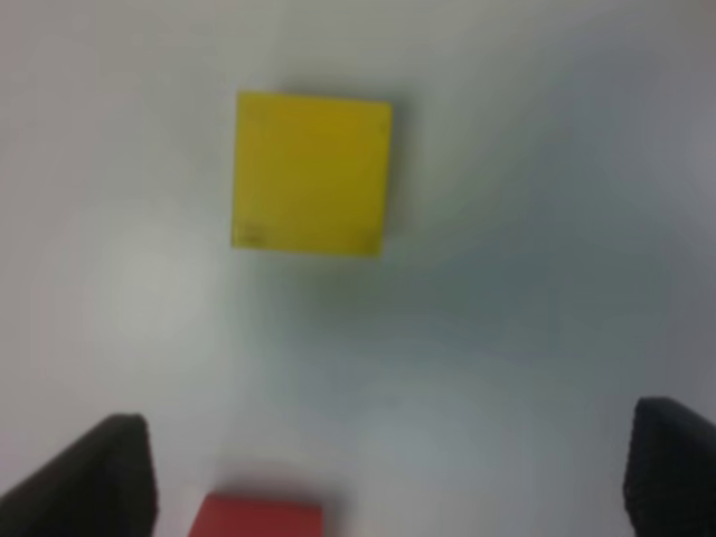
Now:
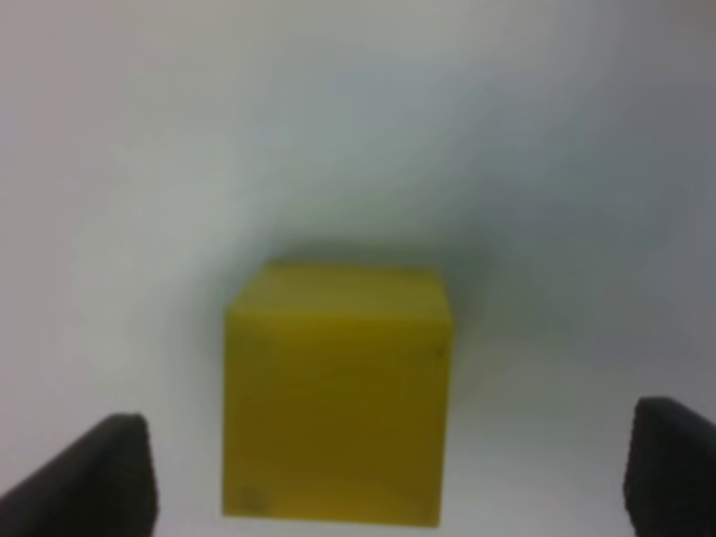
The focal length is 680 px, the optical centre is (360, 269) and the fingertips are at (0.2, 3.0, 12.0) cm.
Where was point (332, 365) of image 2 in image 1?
[310, 134]
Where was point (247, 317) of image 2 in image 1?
[254, 95]
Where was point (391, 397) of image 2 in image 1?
[348, 158]
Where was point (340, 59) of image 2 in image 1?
out of view
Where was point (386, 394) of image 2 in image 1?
[345, 156]
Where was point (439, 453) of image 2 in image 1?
[379, 199]
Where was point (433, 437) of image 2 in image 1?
[376, 187]
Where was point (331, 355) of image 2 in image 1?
[310, 126]
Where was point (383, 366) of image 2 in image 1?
[344, 136]
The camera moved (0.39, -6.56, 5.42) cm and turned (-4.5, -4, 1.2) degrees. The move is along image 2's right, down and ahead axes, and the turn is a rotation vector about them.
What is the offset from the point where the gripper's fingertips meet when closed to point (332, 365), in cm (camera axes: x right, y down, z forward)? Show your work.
Same point in image 1: (310, 134)
Lens distortion: small
Corrected for the turn = (310, 134) rotated by (4.5, 4, -1.2) degrees = (354, 79)
Parallax in y = 79 - 365 = -286 px
Pixels from centre = 79 - 269 = -190 px
Depth = (focal length * move down - pixels from centre * move ahead) / parallax = (680 * (-6.56) - (-190) * 5.42) / (-286) = (-4460.8 - (-1029.8)) / (-286) = -3431 / (-286) = 12.0 cm
Right of the camera = (x - centre x) * depth / focal length = (332 - 360) * 12.0 / 680 = -0.5 cm
Down from the camera = (y - centre y) * depth / focal length = (365 - 269) * 12.0 / 680 = 1.7 cm
From the fingertips = (right, down, depth) - fingertips = (-0.5, 1.7, 12.0) - (0.2, 3.0, 12.0) = (-0.7, -1.3, 0.0) cm
Would the fingertips close on that exact spot? maybe
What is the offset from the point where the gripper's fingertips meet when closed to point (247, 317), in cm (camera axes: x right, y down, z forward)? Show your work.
Same point in image 1: (254, 95)
Lens distortion: small
Corrected for the turn = (254, 95) rotated by (4.5, 4, -1.2) degrees = (296, 40)
Parallax in y = 40 - 317 = -277 px
Pixels from centre = 40 - 269 = -229 px
Depth = (focal length * move down - pixels from centre * move ahead) / parallax = (680 * (-6.56) - (-229) * 5.42) / (-277) = (-4460.8 - (-1241.18)) / (-277) = -3219.62 / (-277) = 11.6 cm
Right of the camera = (x - centre x) * depth / focal length = (247 - 360) * 11.6 / 680 = -1.9 cm
Down from the camera = (y - centre y) * depth / focal length = (317 - 269) * 11.6 / 680 = 0.8 cm
From the fingertips = (right, down, depth) - fingertips = (-1.9, 0.8, 11.6) - (0.2, 3.0, 12.0) = (-2.1, -2.2, -0.4) cm
Would the fingertips close on that exact spot? no
